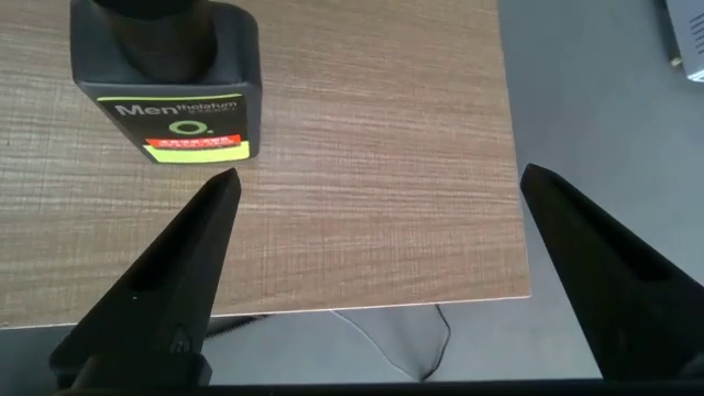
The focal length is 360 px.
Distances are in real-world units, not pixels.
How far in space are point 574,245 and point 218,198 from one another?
3.93 inches

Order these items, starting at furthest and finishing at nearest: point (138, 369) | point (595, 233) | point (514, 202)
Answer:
1. point (514, 202)
2. point (595, 233)
3. point (138, 369)

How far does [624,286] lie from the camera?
0.250ft

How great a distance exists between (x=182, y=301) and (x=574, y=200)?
10.4cm

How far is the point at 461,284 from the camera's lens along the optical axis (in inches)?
10.32

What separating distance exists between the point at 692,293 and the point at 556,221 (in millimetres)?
35

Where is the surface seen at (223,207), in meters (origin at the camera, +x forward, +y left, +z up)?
(0.108, 0.039, -0.003)

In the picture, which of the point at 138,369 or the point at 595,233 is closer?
the point at 138,369

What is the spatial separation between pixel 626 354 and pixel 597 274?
1.8 cm

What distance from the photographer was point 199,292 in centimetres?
8.8

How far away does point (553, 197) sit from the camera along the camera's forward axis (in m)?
0.104

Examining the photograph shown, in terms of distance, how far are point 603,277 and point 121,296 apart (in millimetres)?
107

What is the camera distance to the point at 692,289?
0.239 ft

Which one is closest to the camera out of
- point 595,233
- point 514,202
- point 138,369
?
point 138,369

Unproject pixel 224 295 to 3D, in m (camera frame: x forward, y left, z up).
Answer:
(0.220, 0.078, -0.061)

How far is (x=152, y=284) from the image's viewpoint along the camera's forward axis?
79 mm

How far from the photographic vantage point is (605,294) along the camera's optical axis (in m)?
0.082

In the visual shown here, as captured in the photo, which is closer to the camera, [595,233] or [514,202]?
[595,233]

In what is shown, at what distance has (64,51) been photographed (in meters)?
0.217

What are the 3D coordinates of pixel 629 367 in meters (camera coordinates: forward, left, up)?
(0.076, -0.060, -0.037)

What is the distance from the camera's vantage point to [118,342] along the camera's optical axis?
64 millimetres
